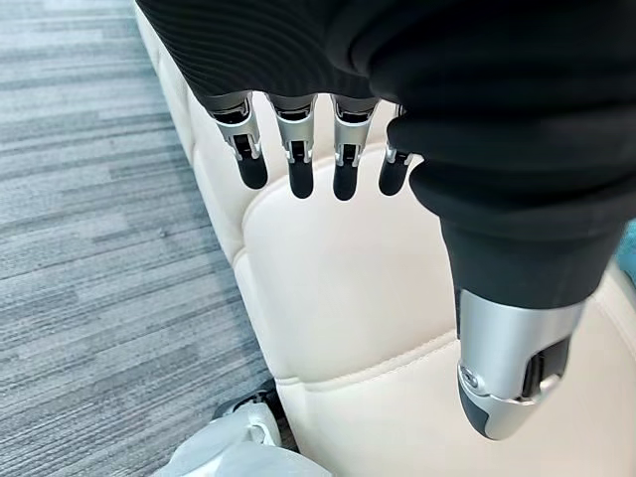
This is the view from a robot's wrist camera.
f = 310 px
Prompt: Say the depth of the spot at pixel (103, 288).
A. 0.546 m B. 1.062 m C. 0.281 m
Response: A. 0.546 m

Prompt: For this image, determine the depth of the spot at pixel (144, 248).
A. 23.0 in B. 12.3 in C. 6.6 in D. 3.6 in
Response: A. 23.0 in

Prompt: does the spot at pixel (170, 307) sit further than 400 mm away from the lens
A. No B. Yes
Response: B. Yes

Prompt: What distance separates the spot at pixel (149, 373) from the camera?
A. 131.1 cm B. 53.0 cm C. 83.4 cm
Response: B. 53.0 cm

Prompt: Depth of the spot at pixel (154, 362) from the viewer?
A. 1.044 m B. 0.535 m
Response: B. 0.535 m

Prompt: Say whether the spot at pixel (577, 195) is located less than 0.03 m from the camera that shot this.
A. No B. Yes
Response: A. No

